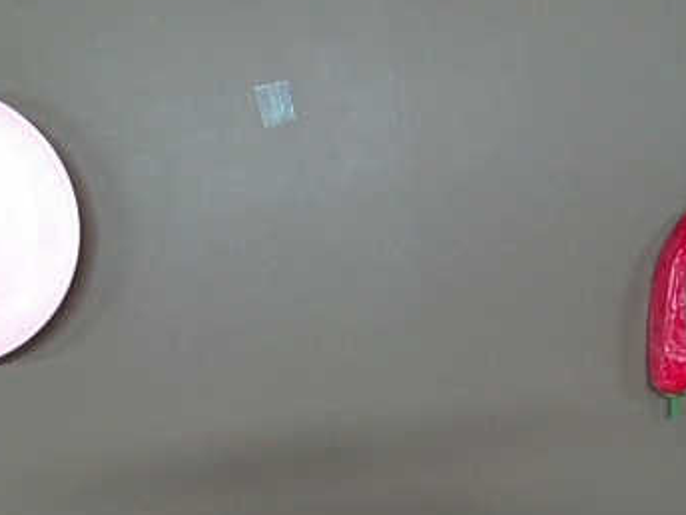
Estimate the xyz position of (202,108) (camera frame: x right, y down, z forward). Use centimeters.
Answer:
(-10.2, -10.6, 57.2)

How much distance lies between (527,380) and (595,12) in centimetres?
27.4

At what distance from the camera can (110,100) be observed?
0.568 metres

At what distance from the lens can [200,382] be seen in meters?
0.571

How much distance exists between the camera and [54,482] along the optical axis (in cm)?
56.5

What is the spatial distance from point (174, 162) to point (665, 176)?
36.5 cm

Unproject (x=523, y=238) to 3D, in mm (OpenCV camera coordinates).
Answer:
(135, -13, 586)

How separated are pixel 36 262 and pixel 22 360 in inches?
2.93

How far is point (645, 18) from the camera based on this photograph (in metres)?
0.590

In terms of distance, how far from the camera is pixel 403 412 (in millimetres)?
580

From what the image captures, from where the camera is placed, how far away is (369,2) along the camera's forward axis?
0.579m

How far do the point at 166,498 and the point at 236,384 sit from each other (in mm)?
103

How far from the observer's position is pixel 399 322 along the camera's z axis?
580mm

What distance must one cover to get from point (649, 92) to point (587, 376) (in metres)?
0.216

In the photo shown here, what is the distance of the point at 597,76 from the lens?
1.931ft

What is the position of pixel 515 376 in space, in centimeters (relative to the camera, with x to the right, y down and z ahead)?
(13.1, 9.1, 58.5)

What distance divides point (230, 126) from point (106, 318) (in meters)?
0.167

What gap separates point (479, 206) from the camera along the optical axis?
583 mm
